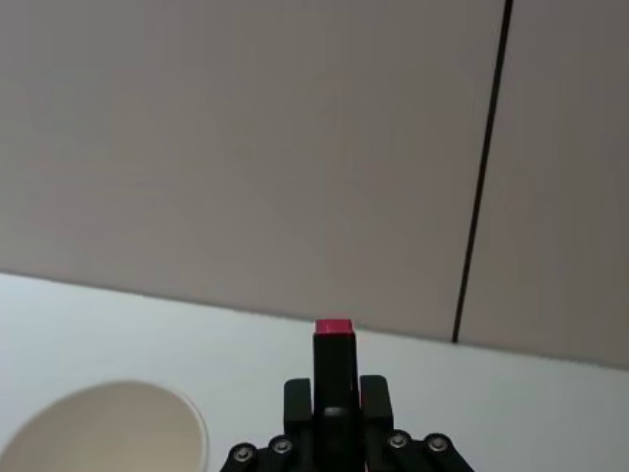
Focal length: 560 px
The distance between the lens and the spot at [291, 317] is 0.48 meters.
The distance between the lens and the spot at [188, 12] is 0.35 meters.
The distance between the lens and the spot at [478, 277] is 0.41 meters.
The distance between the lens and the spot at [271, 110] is 0.37 meters.
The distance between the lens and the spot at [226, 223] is 0.44 meters.
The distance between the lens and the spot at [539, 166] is 0.35 meters.
